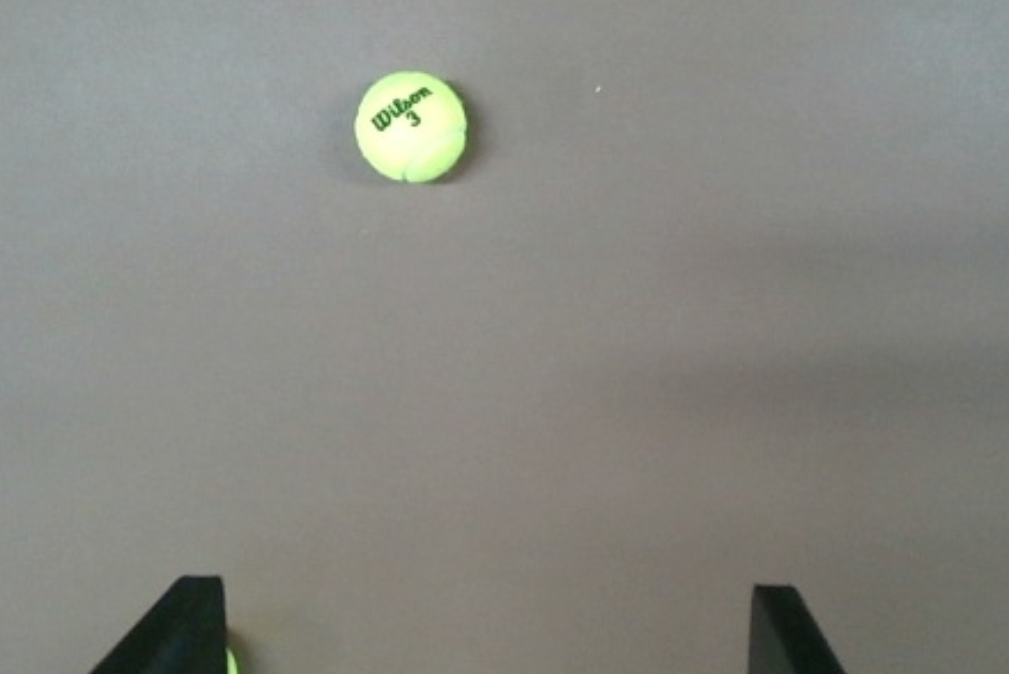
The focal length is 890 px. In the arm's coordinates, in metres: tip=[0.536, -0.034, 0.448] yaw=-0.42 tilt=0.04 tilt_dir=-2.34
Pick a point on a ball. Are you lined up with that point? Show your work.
Ball: at (412, 116)
Where the gripper would land: (538, 308)
Offset right in the picture ≈ -0.072 m
Offset up in the picture ≈ 0.126 m
Picture right, in the arm's axes = (cos(yaw), sin(yaw)) = (cos(-0.42), sin(-0.42)) = (0.913, -0.408)
Picture up, in the arm's axes = (-sin(yaw), cos(yaw)) = (0.408, 0.913)
Move = offset right · picture right + offset up · picture up = -0.072 · (0.913, -0.408) + 0.126 · (0.408, 0.913) = (-0.014, 0.144) m
Goal = tip + move = (0.536, -0.034) + (-0.014, 0.144) = (0.522, 0.110) m
Length of the move = √((-0.014)² + 0.144²) = 0.145 m
Lined up (within 0.02 m)? 0.145 ≥ 0.02, so no
